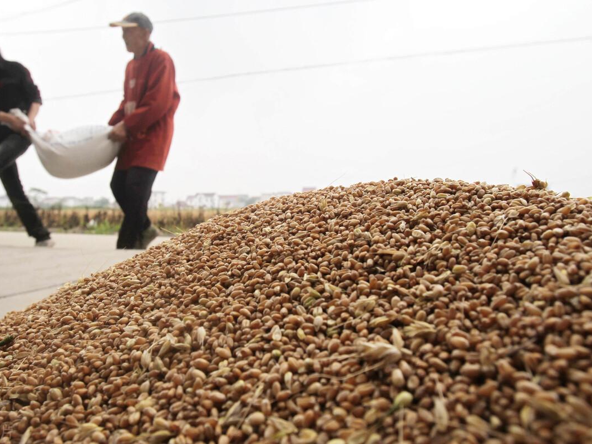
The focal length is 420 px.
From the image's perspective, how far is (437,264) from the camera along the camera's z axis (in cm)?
83

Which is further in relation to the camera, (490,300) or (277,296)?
(277,296)

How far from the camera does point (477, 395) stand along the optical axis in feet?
1.85

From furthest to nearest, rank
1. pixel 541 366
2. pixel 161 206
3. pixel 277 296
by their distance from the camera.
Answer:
1. pixel 161 206
2. pixel 277 296
3. pixel 541 366

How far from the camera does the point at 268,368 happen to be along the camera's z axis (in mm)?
707

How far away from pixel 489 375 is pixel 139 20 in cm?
320

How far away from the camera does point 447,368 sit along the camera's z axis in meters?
0.62

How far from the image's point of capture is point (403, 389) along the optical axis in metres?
0.61

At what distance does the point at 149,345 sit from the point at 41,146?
9.18 feet

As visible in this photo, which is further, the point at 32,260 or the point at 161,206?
the point at 161,206

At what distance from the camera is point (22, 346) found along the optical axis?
3.36ft

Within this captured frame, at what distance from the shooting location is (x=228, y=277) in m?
0.98

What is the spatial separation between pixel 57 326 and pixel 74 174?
2.41 m

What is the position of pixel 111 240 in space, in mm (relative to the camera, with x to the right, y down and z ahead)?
(-1732, 175, 3878)

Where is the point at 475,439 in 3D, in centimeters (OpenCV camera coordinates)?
(22, 27, 52)

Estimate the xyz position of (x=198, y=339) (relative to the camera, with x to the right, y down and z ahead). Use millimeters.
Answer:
(-187, 225, 795)

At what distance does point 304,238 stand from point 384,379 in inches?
17.5

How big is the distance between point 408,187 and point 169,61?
2198 mm

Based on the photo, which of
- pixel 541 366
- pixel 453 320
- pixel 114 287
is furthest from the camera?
pixel 114 287

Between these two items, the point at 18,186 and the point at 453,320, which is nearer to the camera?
the point at 453,320

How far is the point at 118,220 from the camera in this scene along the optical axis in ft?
17.1

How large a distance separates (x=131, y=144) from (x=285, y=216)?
1.99m

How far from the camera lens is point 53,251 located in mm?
3087
